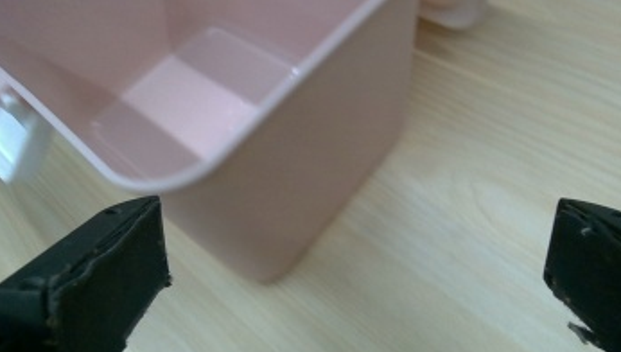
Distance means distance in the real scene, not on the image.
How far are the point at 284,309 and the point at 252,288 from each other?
0.023 meters

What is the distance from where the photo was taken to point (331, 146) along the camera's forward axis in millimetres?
176

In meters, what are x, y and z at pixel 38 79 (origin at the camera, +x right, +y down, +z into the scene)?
(-0.178, -0.063, 0.260)

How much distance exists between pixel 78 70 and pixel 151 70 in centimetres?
5.8

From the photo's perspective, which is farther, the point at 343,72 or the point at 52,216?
the point at 52,216

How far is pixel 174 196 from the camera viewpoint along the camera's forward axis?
0.409ft

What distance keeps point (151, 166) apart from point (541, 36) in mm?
301

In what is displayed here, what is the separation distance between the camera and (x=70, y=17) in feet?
0.858

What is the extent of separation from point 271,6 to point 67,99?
0.536ft

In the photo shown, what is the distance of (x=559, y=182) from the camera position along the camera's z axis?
229 mm

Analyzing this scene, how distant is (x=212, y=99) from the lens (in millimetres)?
301

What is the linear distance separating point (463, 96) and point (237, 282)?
0.195 metres

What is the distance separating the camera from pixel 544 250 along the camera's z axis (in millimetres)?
210

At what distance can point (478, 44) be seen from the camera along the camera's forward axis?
0.962 ft

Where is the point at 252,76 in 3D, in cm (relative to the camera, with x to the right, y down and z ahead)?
(-4.5, -7.8, 30.7)

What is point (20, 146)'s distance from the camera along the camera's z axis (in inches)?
6.22

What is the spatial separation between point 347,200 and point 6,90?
17.3cm

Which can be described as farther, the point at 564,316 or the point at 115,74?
the point at 115,74

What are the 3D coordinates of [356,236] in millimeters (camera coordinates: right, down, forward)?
(27, 36, 232)

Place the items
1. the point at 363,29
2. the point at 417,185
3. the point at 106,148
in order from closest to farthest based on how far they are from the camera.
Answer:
the point at 363,29 → the point at 417,185 → the point at 106,148

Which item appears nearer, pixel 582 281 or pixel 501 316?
pixel 582 281

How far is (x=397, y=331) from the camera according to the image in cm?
20.2

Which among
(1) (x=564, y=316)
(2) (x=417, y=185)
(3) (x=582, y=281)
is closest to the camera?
(3) (x=582, y=281)
